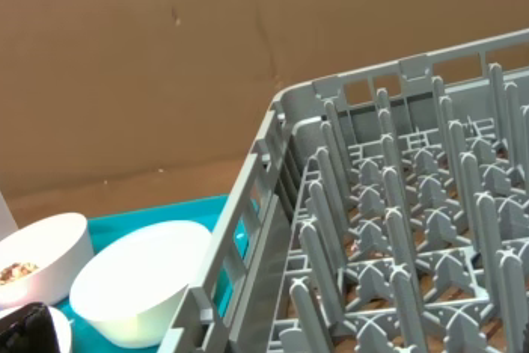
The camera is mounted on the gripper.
Operator: How far in front of the tool tip does the teal tray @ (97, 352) sit along the gripper's axis, ignoring sideways offset? [cm]
Robot: Roughly 21.4 centimetres ahead of the tips.
Operator: does the gripper need to shift left to line up with the teal tray
Robot: Yes
Operator: in gripper-cam coordinates, is the teal tray an up move or a down move?
Robot: That's a move down.
